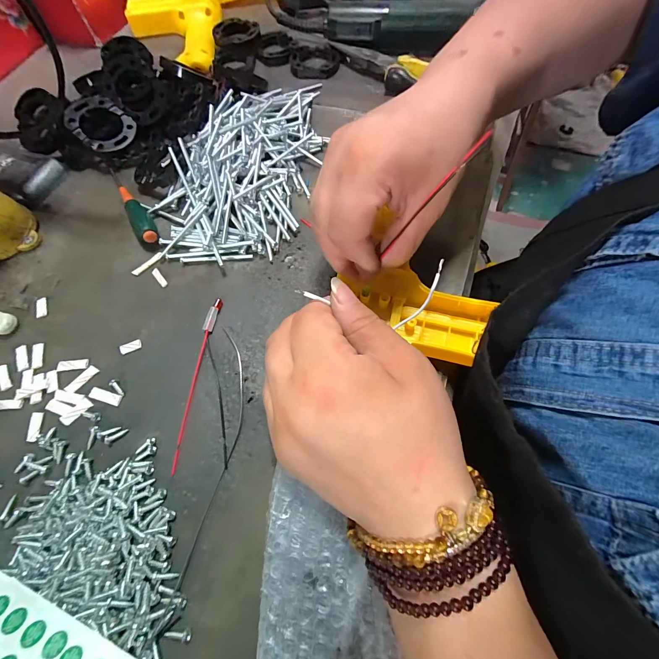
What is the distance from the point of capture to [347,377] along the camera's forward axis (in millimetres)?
121

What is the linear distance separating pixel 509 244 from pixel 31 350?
1399 millimetres

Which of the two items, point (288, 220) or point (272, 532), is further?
point (288, 220)

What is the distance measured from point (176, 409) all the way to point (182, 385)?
17 millimetres

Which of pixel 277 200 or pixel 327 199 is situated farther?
pixel 277 200

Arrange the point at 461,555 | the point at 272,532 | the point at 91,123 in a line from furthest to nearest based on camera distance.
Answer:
1. the point at 91,123
2. the point at 272,532
3. the point at 461,555

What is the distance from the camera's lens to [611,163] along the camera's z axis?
17.5 centimetres

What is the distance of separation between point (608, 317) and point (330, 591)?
19.1 cm

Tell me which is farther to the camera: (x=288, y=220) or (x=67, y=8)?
(x=67, y=8)

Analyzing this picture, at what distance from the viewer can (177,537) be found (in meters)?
0.185

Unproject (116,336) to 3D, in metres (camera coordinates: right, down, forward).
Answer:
(-0.165, 0.005, 0.240)

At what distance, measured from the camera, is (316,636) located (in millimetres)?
152

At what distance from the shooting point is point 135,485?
7.62 inches

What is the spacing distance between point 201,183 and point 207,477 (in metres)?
0.238

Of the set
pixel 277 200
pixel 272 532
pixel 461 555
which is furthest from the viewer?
pixel 277 200

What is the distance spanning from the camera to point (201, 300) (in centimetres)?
25.0

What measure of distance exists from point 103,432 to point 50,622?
0.313 feet

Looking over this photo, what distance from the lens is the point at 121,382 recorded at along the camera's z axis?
0.225 meters

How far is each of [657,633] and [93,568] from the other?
25.5 centimetres

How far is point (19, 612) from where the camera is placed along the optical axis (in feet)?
0.526

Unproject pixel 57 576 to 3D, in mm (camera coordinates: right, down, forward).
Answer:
(-151, 137, 172)

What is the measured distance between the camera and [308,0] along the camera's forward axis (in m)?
0.404

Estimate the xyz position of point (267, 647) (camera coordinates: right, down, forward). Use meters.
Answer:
(-0.031, 0.157, 0.153)
